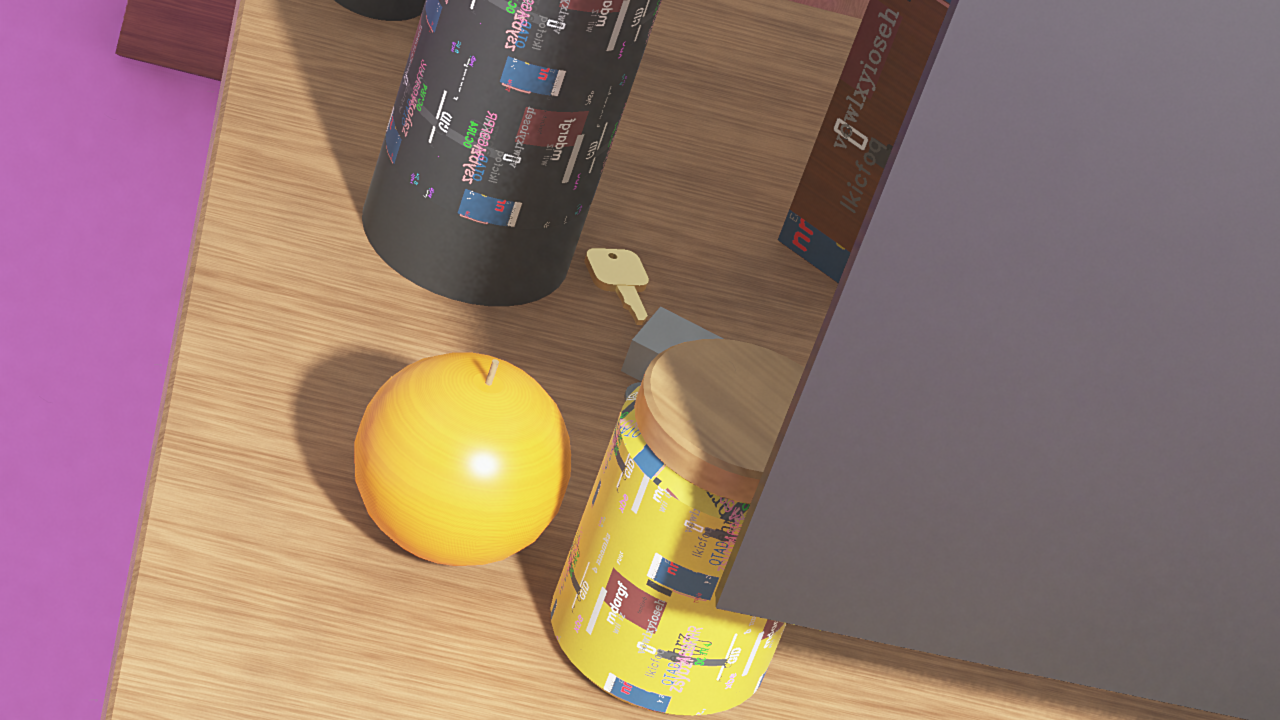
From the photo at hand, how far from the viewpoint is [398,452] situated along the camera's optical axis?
1.406m

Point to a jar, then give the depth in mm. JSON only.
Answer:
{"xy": [676, 533], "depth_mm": 1363}

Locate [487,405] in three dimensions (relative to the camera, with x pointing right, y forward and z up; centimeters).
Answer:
(-5.5, 140.9, -1.6)

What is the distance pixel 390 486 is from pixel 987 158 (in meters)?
0.295

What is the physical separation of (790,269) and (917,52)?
0.392 ft

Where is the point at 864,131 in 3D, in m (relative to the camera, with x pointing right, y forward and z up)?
(0.093, 1.625, 0.095)

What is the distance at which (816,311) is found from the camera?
164.2 cm

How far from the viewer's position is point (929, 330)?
1260mm

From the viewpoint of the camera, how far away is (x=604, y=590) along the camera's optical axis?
1393mm

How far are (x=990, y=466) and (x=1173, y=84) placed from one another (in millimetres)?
158

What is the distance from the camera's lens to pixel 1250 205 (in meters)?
1.231

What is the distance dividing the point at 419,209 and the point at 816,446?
320mm

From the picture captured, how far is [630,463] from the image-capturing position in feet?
4.489

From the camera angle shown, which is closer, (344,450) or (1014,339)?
(1014,339)

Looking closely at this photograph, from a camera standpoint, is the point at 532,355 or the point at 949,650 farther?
the point at 532,355

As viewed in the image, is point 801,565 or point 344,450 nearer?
point 801,565

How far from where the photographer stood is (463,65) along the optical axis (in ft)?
4.982

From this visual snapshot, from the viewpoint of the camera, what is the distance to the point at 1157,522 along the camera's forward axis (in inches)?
51.59
